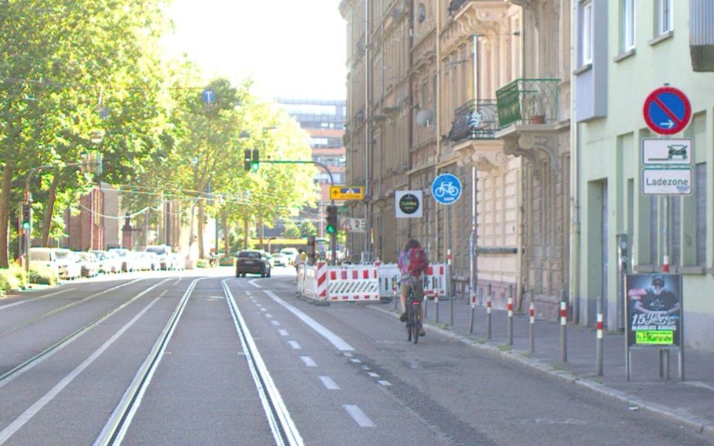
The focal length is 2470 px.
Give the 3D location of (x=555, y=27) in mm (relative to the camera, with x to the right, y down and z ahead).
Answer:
(4559, -4472, 57351)

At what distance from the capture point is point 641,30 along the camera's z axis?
147ft

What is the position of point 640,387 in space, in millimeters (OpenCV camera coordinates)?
(3199, 1844, 28140)

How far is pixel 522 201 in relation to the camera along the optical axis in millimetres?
62496

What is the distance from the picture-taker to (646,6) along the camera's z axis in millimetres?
44844

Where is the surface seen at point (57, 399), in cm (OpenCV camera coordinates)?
(-293, 172, 2407)

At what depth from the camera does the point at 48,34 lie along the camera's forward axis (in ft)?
257

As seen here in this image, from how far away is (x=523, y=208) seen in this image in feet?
205

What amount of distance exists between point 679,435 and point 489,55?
50.1m

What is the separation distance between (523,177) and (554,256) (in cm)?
620

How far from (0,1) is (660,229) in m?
38.8

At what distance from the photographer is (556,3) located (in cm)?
5537

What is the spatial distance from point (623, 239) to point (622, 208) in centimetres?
61

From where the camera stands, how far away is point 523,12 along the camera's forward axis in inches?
2402

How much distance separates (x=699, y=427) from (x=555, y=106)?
34.5m

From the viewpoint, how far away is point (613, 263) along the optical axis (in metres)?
48.3

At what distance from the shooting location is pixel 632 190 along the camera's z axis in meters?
45.5
